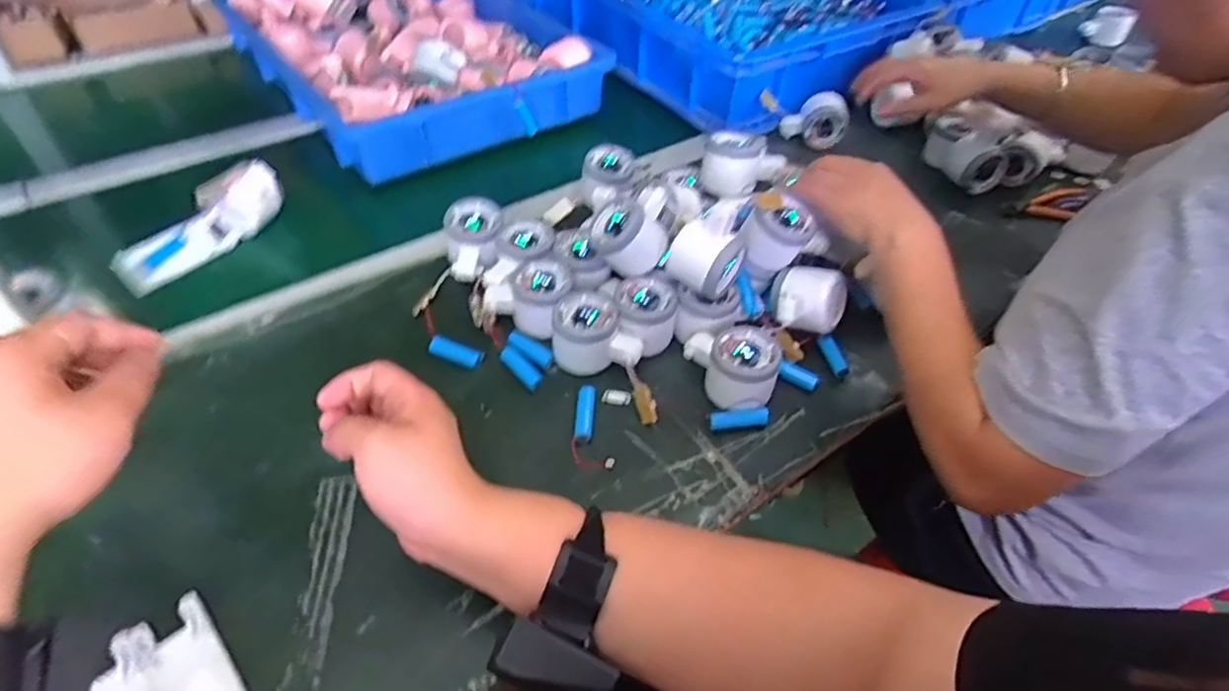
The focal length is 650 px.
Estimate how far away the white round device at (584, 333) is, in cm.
59.0
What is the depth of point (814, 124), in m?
0.858
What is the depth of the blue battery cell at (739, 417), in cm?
55.3
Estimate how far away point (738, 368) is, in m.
0.536
